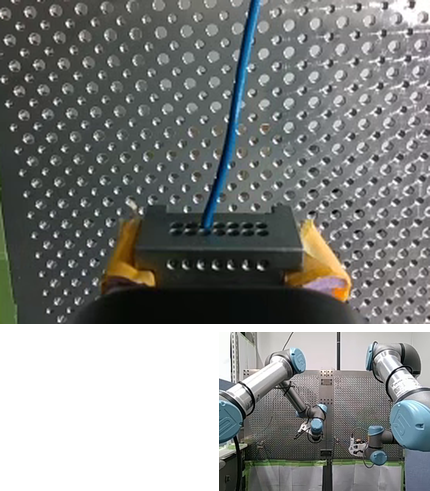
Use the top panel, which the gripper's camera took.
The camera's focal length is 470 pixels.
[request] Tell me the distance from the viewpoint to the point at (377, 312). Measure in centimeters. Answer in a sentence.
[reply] From the viewpoint of this photo, the point at (377, 312) is 44.5 centimeters away.
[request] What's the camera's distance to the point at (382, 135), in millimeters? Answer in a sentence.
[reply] The distance from the camera to the point at (382, 135) is 389 millimeters.
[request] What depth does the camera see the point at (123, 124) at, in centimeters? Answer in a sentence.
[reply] The estimated depth of the point at (123, 124) from the camera is 39.1 centimeters.
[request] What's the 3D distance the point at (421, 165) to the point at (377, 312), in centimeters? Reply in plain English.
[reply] Straight-line distance, the point at (421, 165) to the point at (377, 312): 14.9 centimeters.
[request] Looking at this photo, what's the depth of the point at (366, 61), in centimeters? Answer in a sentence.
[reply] In camera coordinates, the point at (366, 61) has a depth of 37.1 centimeters.
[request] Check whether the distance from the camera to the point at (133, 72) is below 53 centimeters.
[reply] Yes
